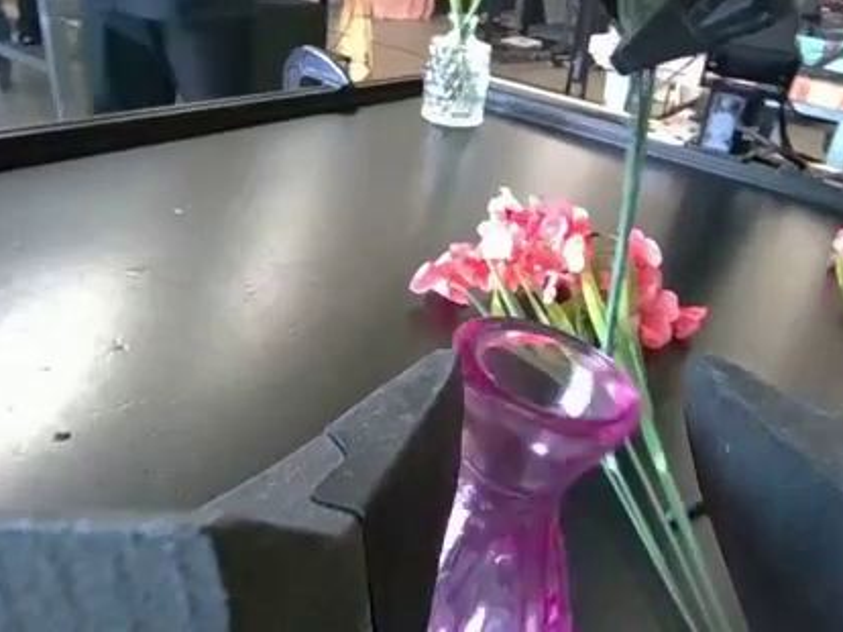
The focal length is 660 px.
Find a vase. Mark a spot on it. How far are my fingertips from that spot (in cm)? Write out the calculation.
Where the fingertips would meet: at (582, 385), depth ≈ 11.0 cm
Vase: at (457, 74), depth ≈ 68.2 cm
Forward = object depth - fingertip depth = 68.2 - 11.0 = 57.2 cm
Right of the fingertips ≈ -7.7 cm
Down from the fingertips ≈ -22.2 cm
Total distance = √(forward² + right² + down²) = √(57.2² + (-7.7)² + (-22.2)²) = 61.8 cm
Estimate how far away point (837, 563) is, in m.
0.065
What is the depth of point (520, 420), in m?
0.115
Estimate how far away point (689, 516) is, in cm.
24.3
